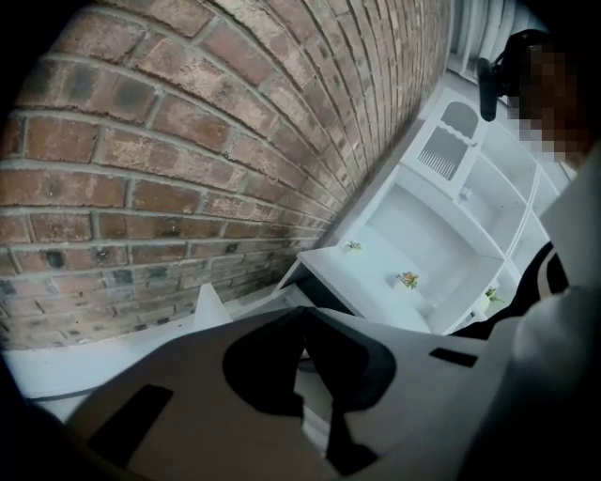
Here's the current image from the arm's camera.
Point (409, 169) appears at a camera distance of 51.9 cm.
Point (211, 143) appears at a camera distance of 16.8 cm.
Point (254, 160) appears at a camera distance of 24.3 cm.
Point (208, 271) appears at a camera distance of 34.8 cm.
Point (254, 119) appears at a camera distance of 18.6 cm.
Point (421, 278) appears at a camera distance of 71.3 cm.
